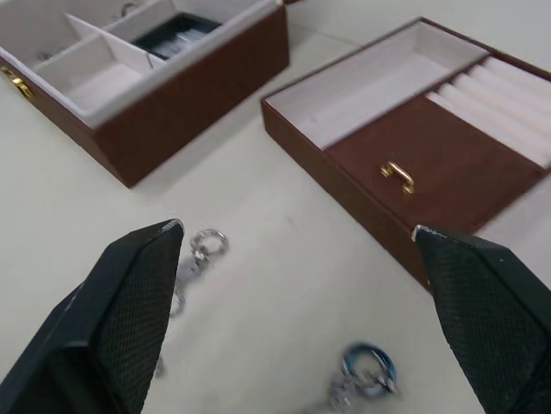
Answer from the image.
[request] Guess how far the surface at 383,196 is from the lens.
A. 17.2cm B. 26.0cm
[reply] A
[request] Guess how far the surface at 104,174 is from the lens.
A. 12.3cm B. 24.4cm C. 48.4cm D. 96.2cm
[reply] B
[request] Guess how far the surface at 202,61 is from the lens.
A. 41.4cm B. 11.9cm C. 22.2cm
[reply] C
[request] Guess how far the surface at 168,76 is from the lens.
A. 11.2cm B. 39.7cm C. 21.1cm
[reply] C
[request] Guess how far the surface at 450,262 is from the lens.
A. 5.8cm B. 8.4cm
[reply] B
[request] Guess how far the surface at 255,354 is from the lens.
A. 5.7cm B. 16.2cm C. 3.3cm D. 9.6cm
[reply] B
